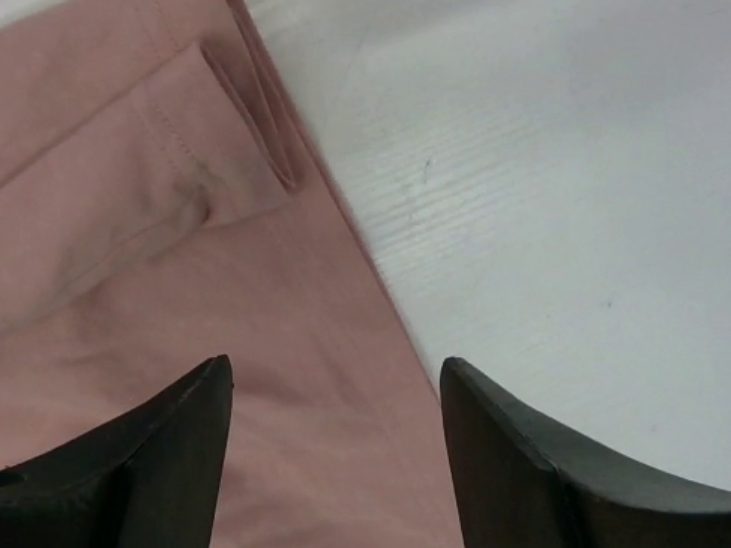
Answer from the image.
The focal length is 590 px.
Is the spot at pixel x=574, y=69 more than 100 mm from where the picture was taken? -> Yep
Which sits closer to the camera, the spot at pixel x=174, y=520 or the spot at pixel x=578, y=317, in this frame? Tell me briefly. -> The spot at pixel x=174, y=520 is the nearer one.
In the actual world, the spot at pixel x=20, y=54 is how far from the spot at pixel x=174, y=520? Tell me briefly. -> roughly 163 mm
Please verify whether the lens is less than 300 mm from the spot at pixel x=336, y=128. -> Yep
Distance, the spot at pixel x=336, y=128 to the spot at pixel x=578, y=317? Tell me briefly. -> 125 mm
What is the distance between the spot at pixel x=574, y=69 and the spot at pixel x=302, y=270, measured point to point? Tell me briefly. -> I'd say 120 mm.
Along the viewing direction, how far away is the spot at pixel x=20, y=54? Tell me briefly. -> I'd say 185 mm.
